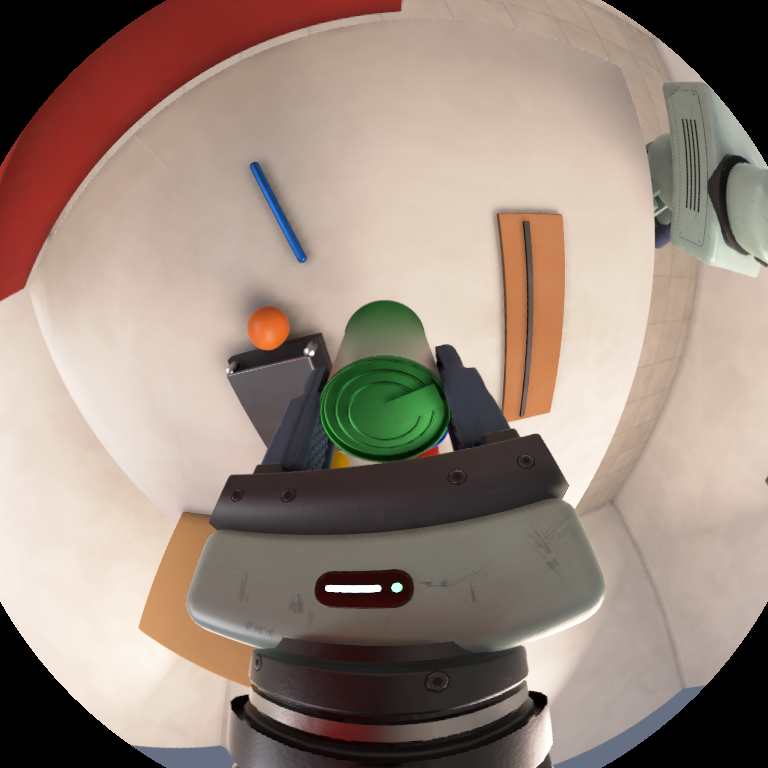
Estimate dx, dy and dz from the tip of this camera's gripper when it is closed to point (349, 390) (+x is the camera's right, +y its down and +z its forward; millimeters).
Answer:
(-16, 7, -36)

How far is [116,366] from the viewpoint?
12.91 inches

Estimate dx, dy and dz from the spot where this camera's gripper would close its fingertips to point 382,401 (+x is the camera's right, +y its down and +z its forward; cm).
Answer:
(-0.1, 1.2, -3.3)

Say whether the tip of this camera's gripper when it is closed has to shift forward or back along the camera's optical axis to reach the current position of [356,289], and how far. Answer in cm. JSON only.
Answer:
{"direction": "forward", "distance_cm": 13.3}

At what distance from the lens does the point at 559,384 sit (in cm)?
35.7

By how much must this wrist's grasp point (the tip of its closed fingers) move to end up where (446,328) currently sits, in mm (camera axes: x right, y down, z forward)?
(76, -63, 159)

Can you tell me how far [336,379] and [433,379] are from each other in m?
0.040

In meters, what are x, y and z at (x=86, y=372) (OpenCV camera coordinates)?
(-0.681, -0.026, 0.331)

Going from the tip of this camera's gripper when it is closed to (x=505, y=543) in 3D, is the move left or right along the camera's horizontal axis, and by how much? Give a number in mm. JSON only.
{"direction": "right", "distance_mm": 23}

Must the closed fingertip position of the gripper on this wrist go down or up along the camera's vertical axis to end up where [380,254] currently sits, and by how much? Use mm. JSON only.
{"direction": "up", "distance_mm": 137}

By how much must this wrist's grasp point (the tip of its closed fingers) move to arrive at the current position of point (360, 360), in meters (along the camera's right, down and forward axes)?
(-0.010, -0.005, -0.047)

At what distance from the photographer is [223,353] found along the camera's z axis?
0.325 meters

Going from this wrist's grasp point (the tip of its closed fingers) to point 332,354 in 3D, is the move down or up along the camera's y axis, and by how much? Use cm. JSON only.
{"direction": "up", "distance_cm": 3.3}

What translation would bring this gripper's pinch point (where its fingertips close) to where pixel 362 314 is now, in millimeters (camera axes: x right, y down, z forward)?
(-14, -41, 15)

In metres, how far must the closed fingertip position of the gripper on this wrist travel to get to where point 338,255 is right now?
0.184

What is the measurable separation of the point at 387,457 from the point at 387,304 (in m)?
0.101

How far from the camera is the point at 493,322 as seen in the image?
1.008ft

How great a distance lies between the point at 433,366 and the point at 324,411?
5.5 cm

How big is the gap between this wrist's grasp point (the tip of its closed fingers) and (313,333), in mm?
192

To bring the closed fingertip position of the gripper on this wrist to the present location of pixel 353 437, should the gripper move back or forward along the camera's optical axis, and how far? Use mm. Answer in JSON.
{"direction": "back", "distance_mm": 21}
